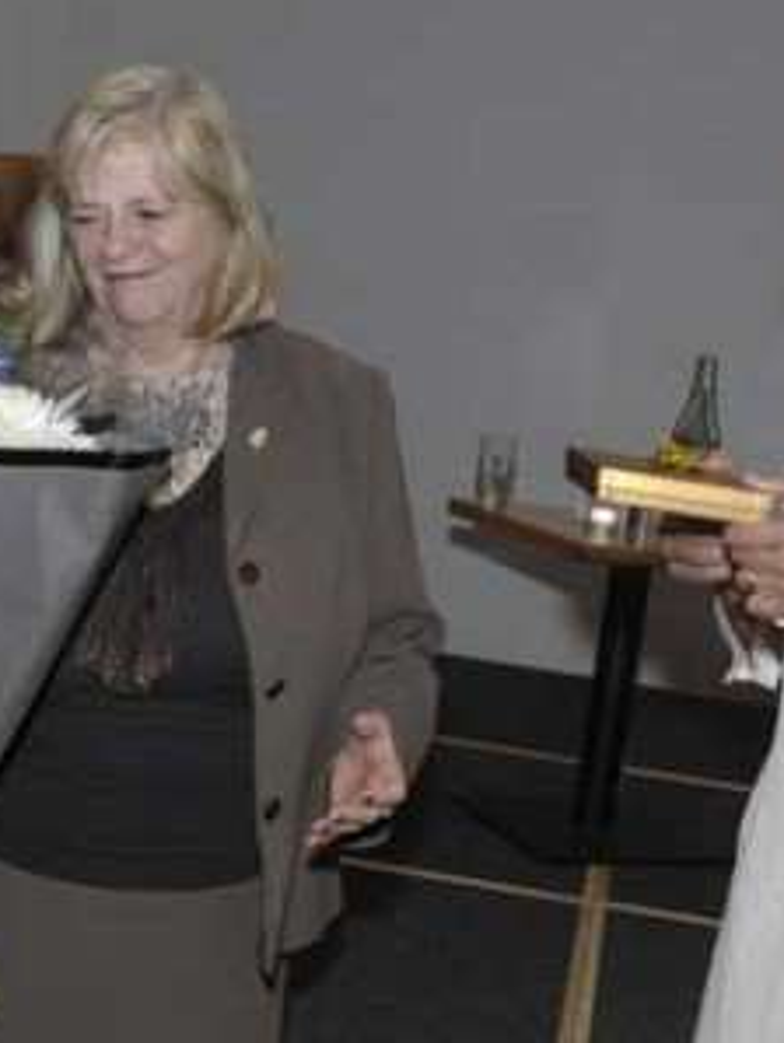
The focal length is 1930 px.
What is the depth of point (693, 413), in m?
5.459
